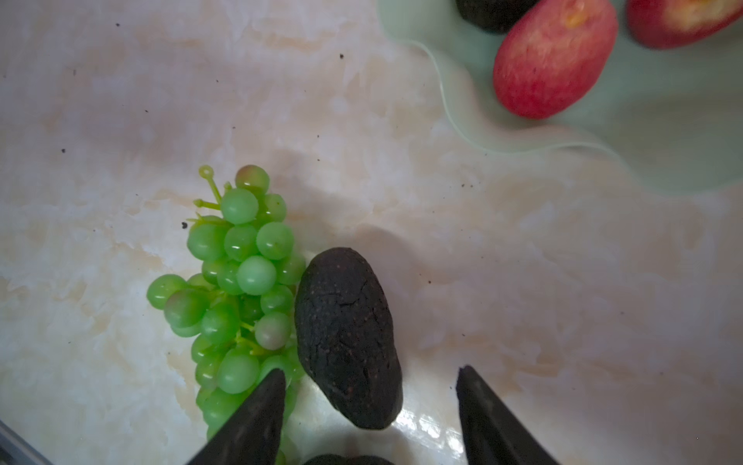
(1) Please give the horizontal and the vertical move that line up the jaws with the red apple near (558, 44). Answer in a sentence.
Solution: You'd go 9.3 cm to the right and 10.7 cm up.
(2) In the approach direction, what's the distance between the fingertips and the dark avocado near (346, 351)? Tell me briefly.
Solution: 2.4 cm.
(3) Along the gripper's forward direction, how far do the fingertips have left to the red apple near (558, 44)? Tell me briefly.
Solution: Estimated 8.8 cm.
(4) Could you tell me the side and height adjustment to line the gripper up with the mint-green fruit bowl near (659, 113)? Answer in a sentence.
Solution: Shift 16.8 cm to the right and 7.7 cm up.
(5) How far off is the mint-green fruit bowl near (659, 113) from whoever took this picture? Tell me briefly.
Solution: Roughly 14.9 cm from the viewpoint.
(6) What side-to-side motion aligns the claw with the dark avocado near (346, 351)? Answer in a sentence.
Solution: That's 0.9 cm to the left.
